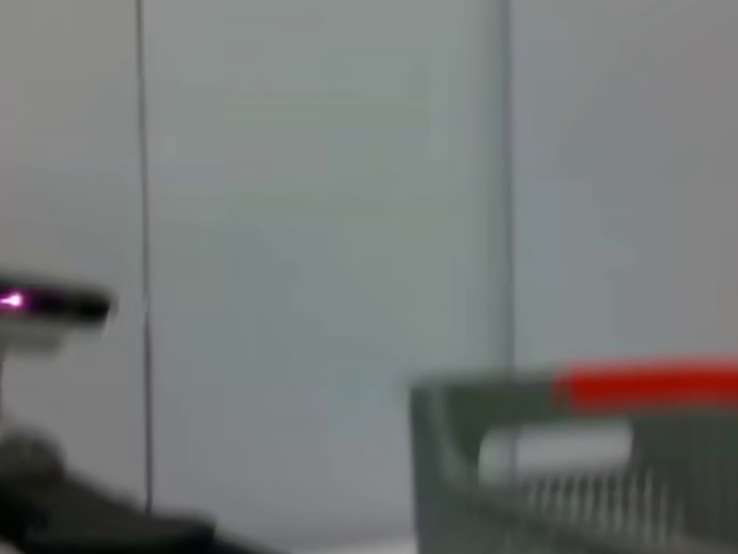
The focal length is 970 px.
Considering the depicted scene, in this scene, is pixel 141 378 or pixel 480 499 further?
pixel 141 378

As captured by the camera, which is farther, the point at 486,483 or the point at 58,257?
the point at 58,257

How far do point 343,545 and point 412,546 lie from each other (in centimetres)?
6.7

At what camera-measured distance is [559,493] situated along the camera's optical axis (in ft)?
1.990

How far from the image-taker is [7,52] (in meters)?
0.814

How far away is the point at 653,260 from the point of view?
91.7 centimetres

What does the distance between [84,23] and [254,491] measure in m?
0.445

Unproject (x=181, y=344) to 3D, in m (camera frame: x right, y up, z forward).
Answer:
(-0.168, -0.061, 0.875)

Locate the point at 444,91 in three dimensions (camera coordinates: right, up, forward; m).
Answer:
(0.074, 0.182, 0.958)

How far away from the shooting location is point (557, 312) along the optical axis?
93.0 cm

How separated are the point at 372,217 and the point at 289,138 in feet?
0.360

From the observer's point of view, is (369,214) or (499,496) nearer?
(499,496)

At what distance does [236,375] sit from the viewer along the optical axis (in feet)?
2.935

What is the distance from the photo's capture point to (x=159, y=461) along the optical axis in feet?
2.859

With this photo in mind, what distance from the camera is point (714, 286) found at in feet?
2.991

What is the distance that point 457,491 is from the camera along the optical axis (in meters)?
0.462

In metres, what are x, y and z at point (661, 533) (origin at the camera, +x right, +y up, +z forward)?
(0.183, -0.161, 0.627)

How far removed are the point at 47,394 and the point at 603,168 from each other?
0.538 metres

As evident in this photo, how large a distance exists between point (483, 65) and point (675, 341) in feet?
1.056

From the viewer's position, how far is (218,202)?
883 millimetres

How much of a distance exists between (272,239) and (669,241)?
0.367 metres
